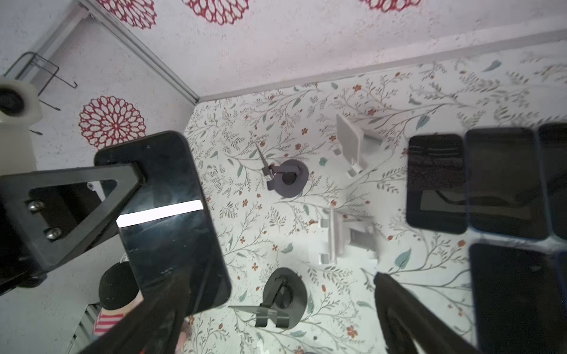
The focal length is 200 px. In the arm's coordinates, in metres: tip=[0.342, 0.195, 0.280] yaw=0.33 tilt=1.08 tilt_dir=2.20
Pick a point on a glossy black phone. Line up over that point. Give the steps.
Glossy black phone: pixel (436, 205)
Where the gripper would land: (366, 290)
Gap right in the image ~ 0.120 m
Gap up in the image ~ 0.100 m
Image right, in the arm's axes = (cos(yaw), sin(yaw)) = (cos(0.33), sin(0.33)) = (0.946, 0.324)
Image up, in the arm's axes = (-sin(yaw), cos(yaw)) = (-0.324, 0.946)
Move = gap right * image right + gap up * image up = 0.120 * (0.946, 0.324) + 0.100 * (-0.324, 0.946) = (0.081, 0.133) m
Goal = tip + move = (0.342, 0.195) + (0.081, 0.133) = (0.423, 0.328) m
Distance to move = sqrt(0.081**2 + 0.133**2) = 0.156 m
Lined up already (within 0.02 m)? 0.156 >= 0.02, so no
